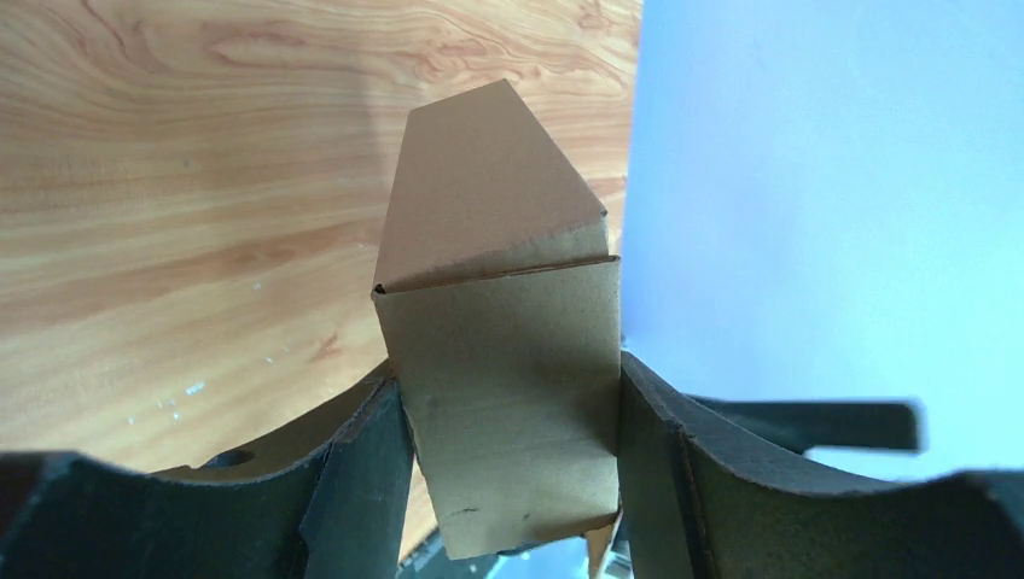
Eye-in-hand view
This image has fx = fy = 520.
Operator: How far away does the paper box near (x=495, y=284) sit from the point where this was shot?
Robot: 4.1 in.
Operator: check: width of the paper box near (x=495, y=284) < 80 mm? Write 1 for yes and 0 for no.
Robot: 1
